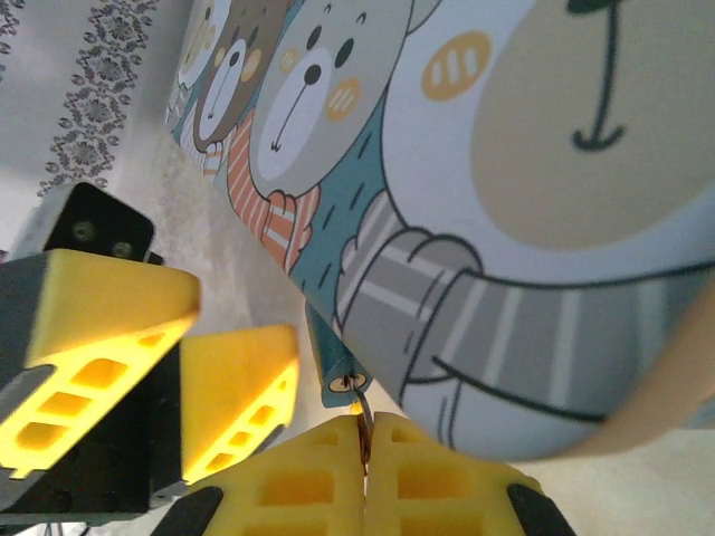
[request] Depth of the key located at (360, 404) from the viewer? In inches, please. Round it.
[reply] 4 inches
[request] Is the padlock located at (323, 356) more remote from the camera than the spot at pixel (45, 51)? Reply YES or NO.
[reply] NO
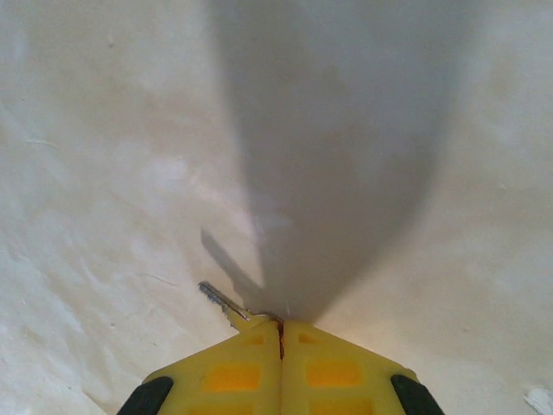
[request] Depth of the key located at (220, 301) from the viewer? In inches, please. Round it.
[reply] 4 inches
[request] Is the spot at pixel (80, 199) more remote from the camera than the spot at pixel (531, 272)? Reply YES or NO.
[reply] YES
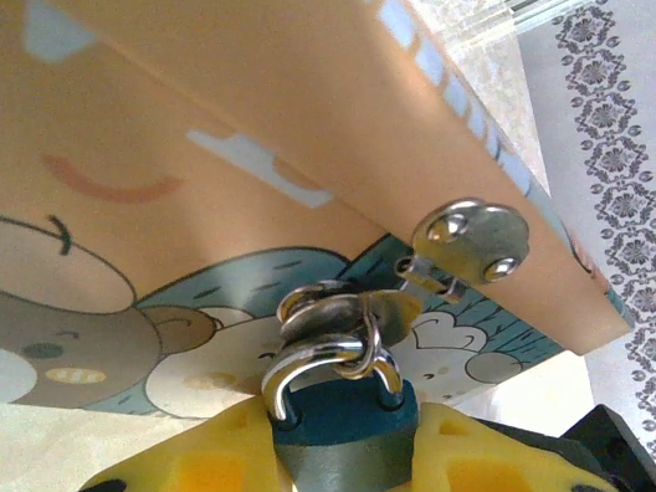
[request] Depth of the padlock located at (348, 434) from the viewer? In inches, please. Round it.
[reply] 3 inches
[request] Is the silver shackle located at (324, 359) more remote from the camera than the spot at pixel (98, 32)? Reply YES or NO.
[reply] YES
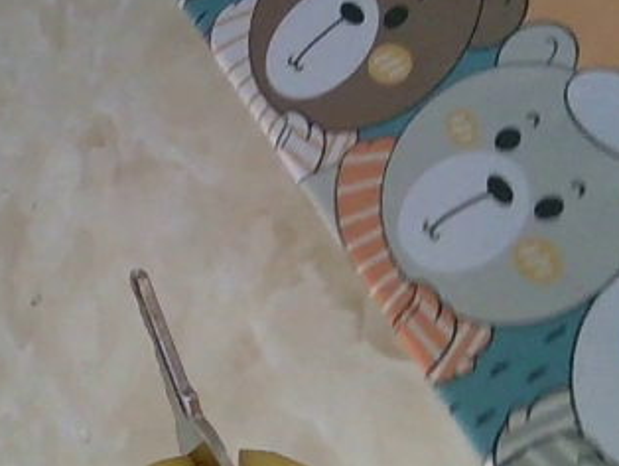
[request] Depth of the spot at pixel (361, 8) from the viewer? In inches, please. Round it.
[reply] 6 inches
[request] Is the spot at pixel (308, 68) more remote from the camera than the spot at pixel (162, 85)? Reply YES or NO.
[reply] NO
